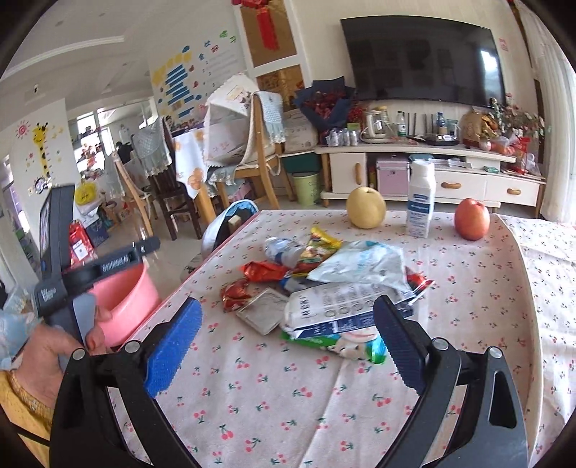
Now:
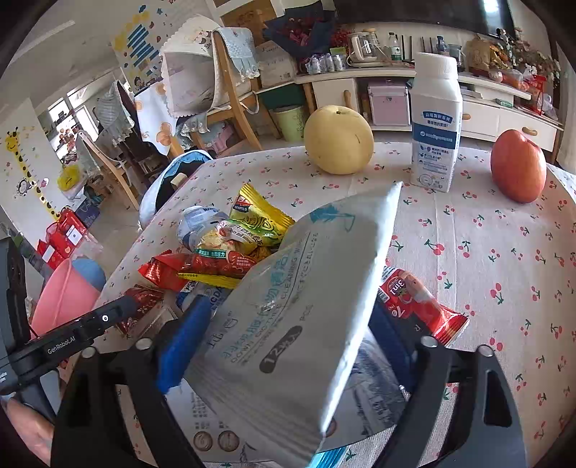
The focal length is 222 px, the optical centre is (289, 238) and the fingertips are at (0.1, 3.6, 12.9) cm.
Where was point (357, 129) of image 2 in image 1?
[378, 202]
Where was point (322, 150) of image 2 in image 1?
[358, 213]
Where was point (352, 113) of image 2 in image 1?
[376, 192]
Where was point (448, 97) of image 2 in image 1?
[426, 186]
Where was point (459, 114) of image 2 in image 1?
[432, 194]
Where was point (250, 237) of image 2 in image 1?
[328, 253]
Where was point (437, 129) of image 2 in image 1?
[420, 203]
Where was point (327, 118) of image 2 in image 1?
[362, 195]
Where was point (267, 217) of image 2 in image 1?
[332, 244]
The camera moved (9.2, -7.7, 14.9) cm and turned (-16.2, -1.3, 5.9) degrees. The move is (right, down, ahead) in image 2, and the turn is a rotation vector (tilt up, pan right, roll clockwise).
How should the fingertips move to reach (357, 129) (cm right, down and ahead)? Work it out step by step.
In image 1: (378, 202)
Lens distortion: too large to triangulate
Depth: about 20.0 cm
Right of the camera: about 6.9 cm
Down from the camera: about -11.1 cm
From the fingertips = (right, down, depth) - fingertips = (6.9, -11.1, 20.0) - (0.1, 3.6, 12.9) = (6.8, -14.7, 7.1) cm
If I closed now, would that point be between the fingertips? no
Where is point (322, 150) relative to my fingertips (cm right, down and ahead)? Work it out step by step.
In image 1: (358, 213)
Lens distortion: small
Corrected for the turn = (358, 213) rotated by (16.2, 1.3, -5.9) degrees = (363, 137)
Shift in x = 363 - 322 = 41 px
Pixels from centre = 363 - 289 = 74 px
Depth = (focal length * move right - pixels from centre * move ahead) / shift = (222 * 9.2 - 74 * 14.9) / 41 = (2042.4 - 1102.6) / 41 = 939.8 / 41 = 22.9 cm
Right of the camera: about 3.6 cm
Down from the camera: about -9.7 cm
From the fingertips = (right, down, depth) - fingertips = (3.6, -9.7, 22.9) - (0.1, 3.6, 12.9) = (3.5, -13.3, 10.0) cm
If I closed now, would that point be between the fingertips? no
